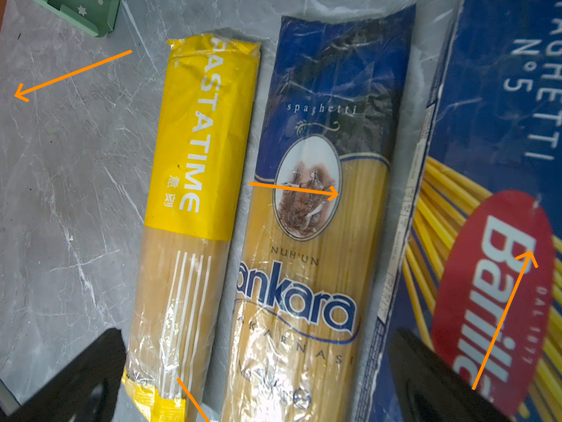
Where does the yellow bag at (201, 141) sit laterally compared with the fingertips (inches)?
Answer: Left by 1.6 inches
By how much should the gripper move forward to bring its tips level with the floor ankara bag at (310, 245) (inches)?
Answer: 2.2 inches
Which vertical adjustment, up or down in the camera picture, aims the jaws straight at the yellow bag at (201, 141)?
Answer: Up
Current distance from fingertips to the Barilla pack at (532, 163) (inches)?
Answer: 4.6 inches
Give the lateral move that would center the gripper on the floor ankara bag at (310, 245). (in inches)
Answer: Right by 1.1 inches
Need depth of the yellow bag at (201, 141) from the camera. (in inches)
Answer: 7.7 inches
